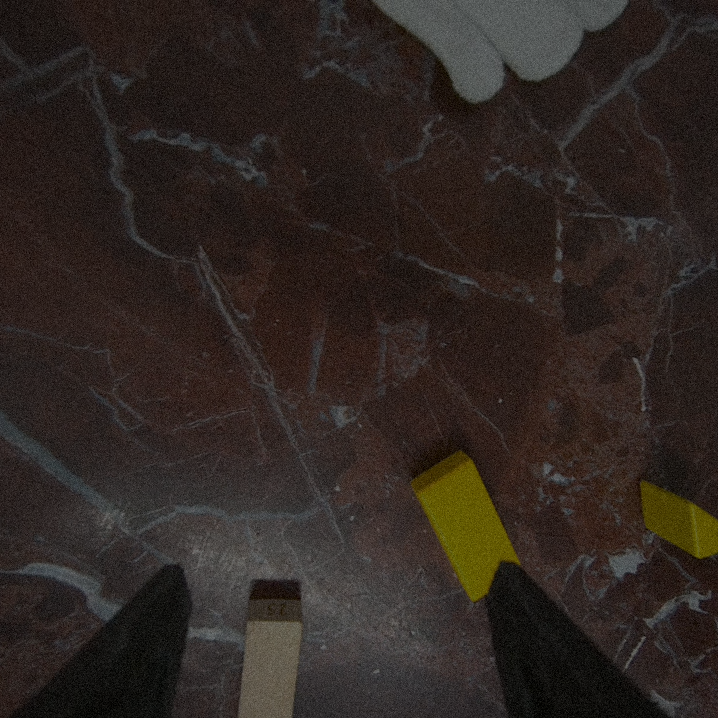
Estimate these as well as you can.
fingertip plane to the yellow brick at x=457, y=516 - 0.07 m.
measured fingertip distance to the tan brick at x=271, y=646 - 0.11 m.
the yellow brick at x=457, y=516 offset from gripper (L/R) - Right: 0.05 m.
